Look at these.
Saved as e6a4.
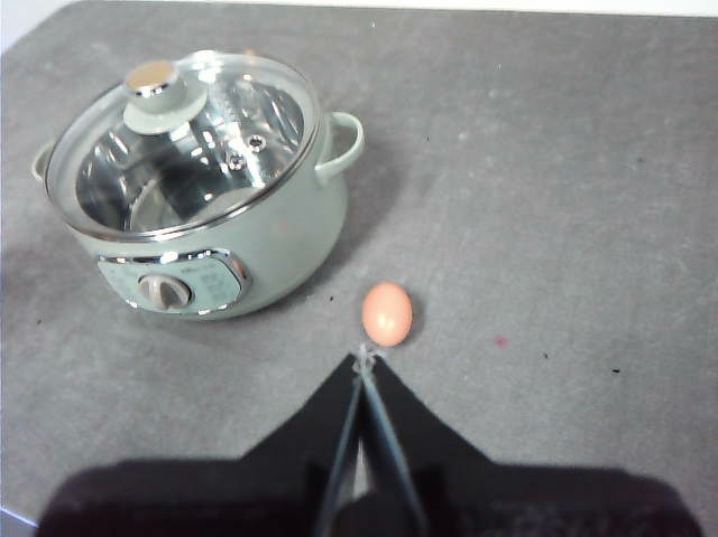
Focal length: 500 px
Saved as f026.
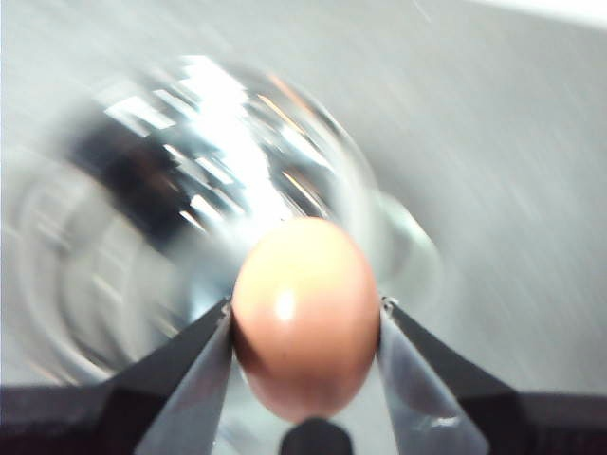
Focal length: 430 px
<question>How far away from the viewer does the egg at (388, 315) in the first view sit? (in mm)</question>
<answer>Roughly 414 millimetres</answer>
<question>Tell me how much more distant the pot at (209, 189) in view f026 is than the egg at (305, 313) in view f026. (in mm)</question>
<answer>Roughly 236 millimetres</answer>
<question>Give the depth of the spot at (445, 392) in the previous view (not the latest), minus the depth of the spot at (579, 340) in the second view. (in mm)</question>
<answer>76 millimetres</answer>
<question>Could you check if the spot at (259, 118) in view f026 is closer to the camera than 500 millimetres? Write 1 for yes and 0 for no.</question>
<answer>1</answer>
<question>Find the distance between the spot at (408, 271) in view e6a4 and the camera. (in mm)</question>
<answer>Roughly 480 millimetres</answer>
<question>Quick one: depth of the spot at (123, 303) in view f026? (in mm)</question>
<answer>Roughly 314 millimetres</answer>
